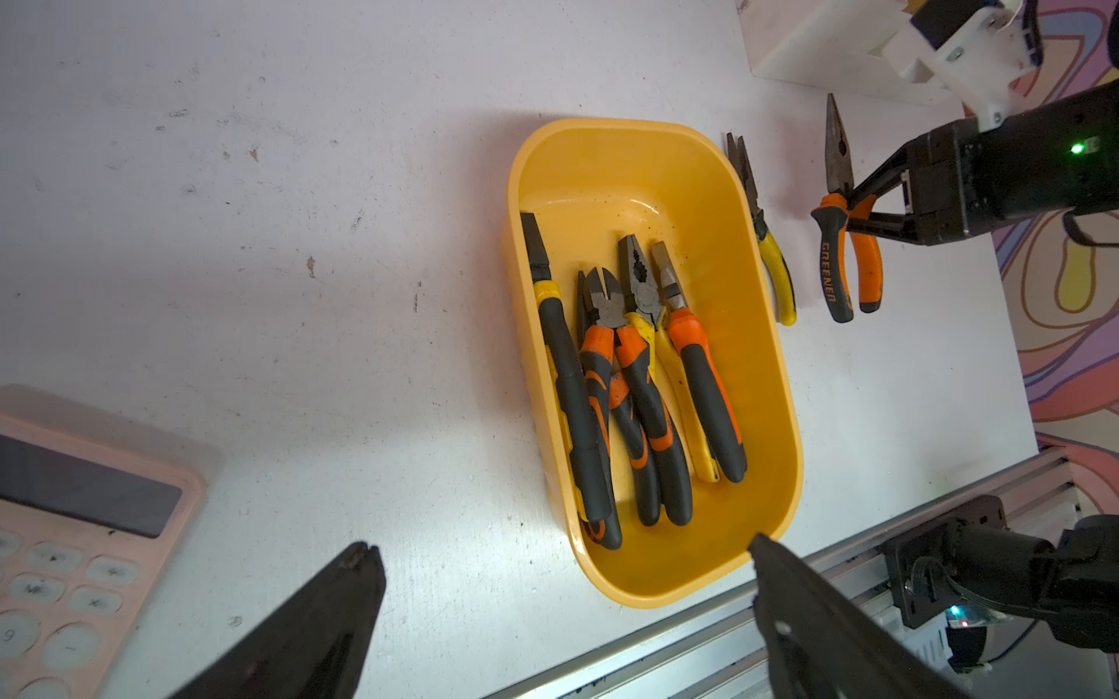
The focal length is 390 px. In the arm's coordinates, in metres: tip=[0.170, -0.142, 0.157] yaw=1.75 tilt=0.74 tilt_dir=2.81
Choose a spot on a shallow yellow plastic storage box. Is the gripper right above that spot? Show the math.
Shallow yellow plastic storage box: at (608, 178)
Going straight down, the gripper lands at: (457, 476)
Error right in the image ≈ 0.090 m
Error up in the image ≈ 0.184 m
Image right, in the arm's axes = (cos(yaw), sin(yaw)) = (cos(1.75), sin(1.75)) = (-0.178, 0.984)
Image up, in the arm's axes = (-sin(yaw), cos(yaw)) = (-0.984, -0.178)
Move = error right * image right + error up * image up = 0.090 * (-0.178, 0.984) + 0.184 * (-0.984, -0.178) = (-0.197, 0.056) m
Target = tip + move = (0.170, -0.142) + (-0.197, 0.056) = (-0.027, -0.086) m
Length of the move = sqrt((-0.197)^2 + 0.056^2) = 0.205 m
Lined up (within 0.02 m)? 0.205 >= 0.02, so no
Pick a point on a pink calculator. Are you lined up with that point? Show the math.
Pink calculator: at (99, 508)
Going straight down, the gripper lands at: (457, 476)
Error right in the image ≈ -0.147 m
Error up in the image ≈ -0.002 m
Image right, in the arm's axes = (cos(yaw), sin(yaw)) = (cos(1.75), sin(1.75)) = (-0.178, 0.984)
Image up, in the arm's axes = (-sin(yaw), cos(yaw)) = (-0.984, -0.178)
Move = error right * image right + error up * image up = -0.147 * (-0.178, 0.984) + (-0.002) * (-0.984, -0.178) = (0.028, -0.144) m
Target = tip + move = (0.170, -0.142) + (0.028, -0.144) = (0.198, -0.286) m
Length of the move = sqrt(0.028^2 + (-0.144)^2) = 0.147 m
Lined up (within 0.02 m)? 0.147 >= 0.02, so no
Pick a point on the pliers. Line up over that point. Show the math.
Pliers: at (833, 214)
Going straight down, the gripper lands at: (457, 476)
Error right in the image ≈ 0.271 m
Error up in the image ≈ 0.178 m
Image right, in the arm's axes = (cos(yaw), sin(yaw)) = (cos(1.75), sin(1.75)) = (-0.178, 0.984)
Image up, in the arm's axes = (-sin(yaw), cos(yaw)) = (-0.984, -0.178)
Move = error right * image right + error up * image up = 0.271 * (-0.178, 0.984) + 0.178 * (-0.984, -0.178) = (-0.223, 0.235) m
Target = tip + move = (0.170, -0.142) + (-0.223, 0.235) = (-0.053, 0.093) m
Length of the move = sqrt((-0.223)^2 + 0.235^2) = 0.324 m
Lined up before the move (within 0.02 m)? 0.324 >= 0.02, so no
